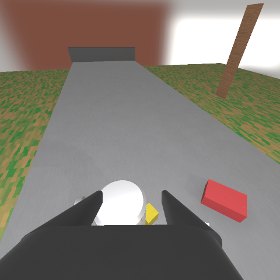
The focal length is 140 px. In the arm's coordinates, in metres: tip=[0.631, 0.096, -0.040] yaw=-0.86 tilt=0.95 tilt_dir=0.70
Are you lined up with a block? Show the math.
Block: pixel (151, 215)
Going straight down, the gripper lands at: (133, 209)
Offset right in the picture: about 0.027 m
Offset up in the picture: about 0.032 m (measured in the arm's xy plane; from this camera angle, the point appears below the landing spot)
Picture right, in the arm's axes = (cos(yaw), sin(yaw)) = (cos(-0.86), sin(-0.86)) = (0.652, -0.758)
Picture up, in the arm's axes = (-sin(yaw), cos(yaw)) = (0.758, 0.652)
Move = offset right * picture right + offset up * picture up = 0.027 * (0.652, -0.758) + 0.032 * (0.758, 0.652) = (0.042, 0.000) m
Target = tip + move = (0.631, 0.096) + (0.042, 0.000) = (0.673, 0.096) m
Length of the move = sqrt(0.042^2 + 0.000^2) = 0.042 m
Lined up (within 0.02 m)? 0.042 >= 0.02, so no
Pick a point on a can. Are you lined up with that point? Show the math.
Can: pixel (122, 204)
Going straight down, the gripper lands at: (133, 209)
Offset right in the picture: about -0.014 m
Offset up in the picture: about 0.005 m
Picture right, in the arm's axes = (cos(yaw), sin(yaw)) = (cos(-0.86), sin(-0.86)) = (0.652, -0.758)
Picture up, in the arm's axes = (-sin(yaw), cos(yaw)) = (0.758, 0.652)
Move = offset right * picture right + offset up * picture up = -0.014 * (0.652, -0.758) + 0.005 * (0.758, 0.652) = (-0.005, 0.014) m
Target = tip + move = (0.631, 0.096) + (-0.005, 0.014) = (0.626, 0.110) m
Length of the move = sqrt((-0.005)^2 + 0.014^2) = 0.015 m
Lined up (within 0.02 m)? 0.015 < 0.02, so yes
